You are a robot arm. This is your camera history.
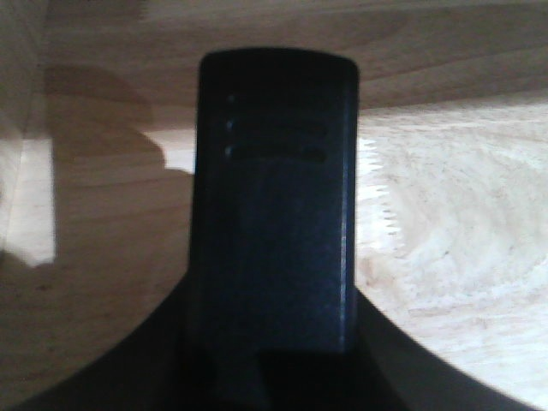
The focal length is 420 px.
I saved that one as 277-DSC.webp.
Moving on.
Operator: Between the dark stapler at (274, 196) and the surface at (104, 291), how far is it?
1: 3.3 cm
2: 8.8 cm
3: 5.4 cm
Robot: 2
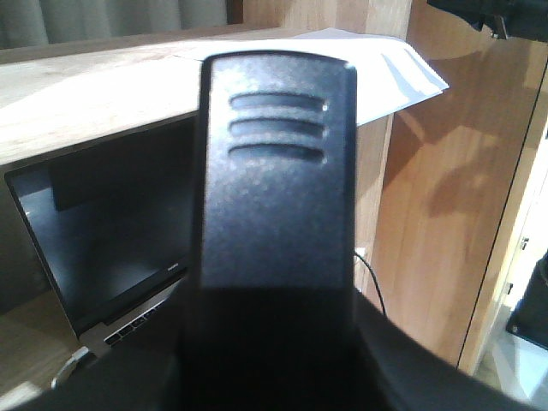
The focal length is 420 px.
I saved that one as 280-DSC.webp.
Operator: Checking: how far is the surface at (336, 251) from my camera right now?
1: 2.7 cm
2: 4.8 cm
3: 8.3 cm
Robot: 3
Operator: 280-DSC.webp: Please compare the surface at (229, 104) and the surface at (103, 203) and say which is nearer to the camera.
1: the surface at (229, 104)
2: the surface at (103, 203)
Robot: 1
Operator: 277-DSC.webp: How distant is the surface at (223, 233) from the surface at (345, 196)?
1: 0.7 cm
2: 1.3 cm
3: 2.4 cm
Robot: 3
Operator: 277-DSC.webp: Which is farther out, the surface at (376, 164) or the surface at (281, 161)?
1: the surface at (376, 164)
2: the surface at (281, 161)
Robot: 1
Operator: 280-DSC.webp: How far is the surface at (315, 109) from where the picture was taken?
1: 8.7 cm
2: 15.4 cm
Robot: 1
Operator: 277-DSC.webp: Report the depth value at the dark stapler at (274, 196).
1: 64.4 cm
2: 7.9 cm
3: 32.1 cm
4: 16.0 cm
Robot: 2
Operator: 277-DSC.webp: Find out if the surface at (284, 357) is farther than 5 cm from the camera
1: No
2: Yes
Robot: 2
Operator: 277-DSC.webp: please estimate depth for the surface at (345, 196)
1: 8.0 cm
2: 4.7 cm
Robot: 1
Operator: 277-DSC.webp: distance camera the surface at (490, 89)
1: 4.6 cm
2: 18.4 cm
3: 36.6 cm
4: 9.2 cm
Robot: 2
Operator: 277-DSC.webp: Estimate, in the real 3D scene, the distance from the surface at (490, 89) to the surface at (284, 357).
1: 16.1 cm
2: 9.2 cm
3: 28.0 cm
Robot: 1
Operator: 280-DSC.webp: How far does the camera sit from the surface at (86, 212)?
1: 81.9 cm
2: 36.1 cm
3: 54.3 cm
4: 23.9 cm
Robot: 3
